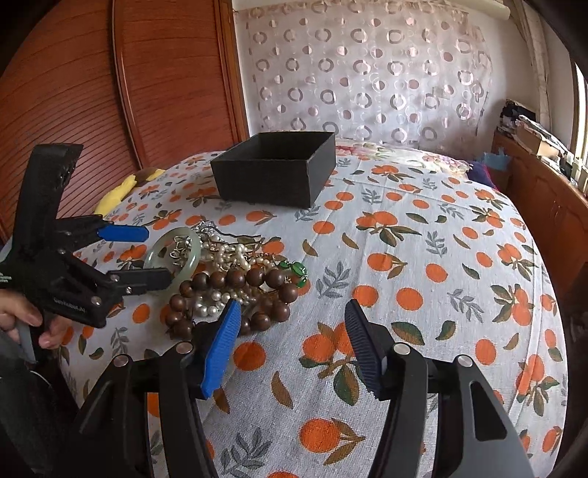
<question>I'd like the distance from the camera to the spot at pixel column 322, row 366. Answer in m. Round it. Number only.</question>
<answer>0.12</answer>
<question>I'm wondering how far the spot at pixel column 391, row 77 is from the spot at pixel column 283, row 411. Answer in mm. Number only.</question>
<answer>2191</answer>
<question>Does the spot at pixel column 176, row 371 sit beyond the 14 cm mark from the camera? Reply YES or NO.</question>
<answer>NO.</answer>
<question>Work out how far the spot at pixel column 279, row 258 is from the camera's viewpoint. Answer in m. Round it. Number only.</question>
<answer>0.20</answer>
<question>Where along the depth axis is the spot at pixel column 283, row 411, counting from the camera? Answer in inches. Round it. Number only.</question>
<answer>4</answer>
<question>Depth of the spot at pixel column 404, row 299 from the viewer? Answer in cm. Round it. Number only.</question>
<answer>15</answer>
